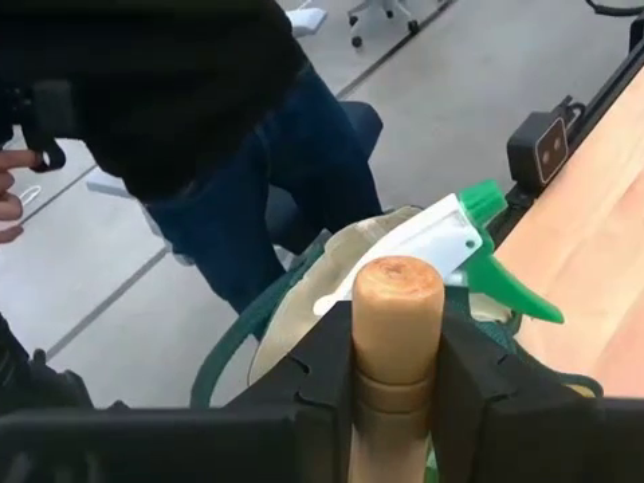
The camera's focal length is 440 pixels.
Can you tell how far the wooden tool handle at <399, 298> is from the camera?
7.8 cm
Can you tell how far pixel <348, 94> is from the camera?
254.6 cm
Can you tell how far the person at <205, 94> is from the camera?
56.9 cm
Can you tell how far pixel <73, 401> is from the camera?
42.5 cm
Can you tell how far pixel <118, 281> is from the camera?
215.1 cm
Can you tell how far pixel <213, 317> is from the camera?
170.3 cm
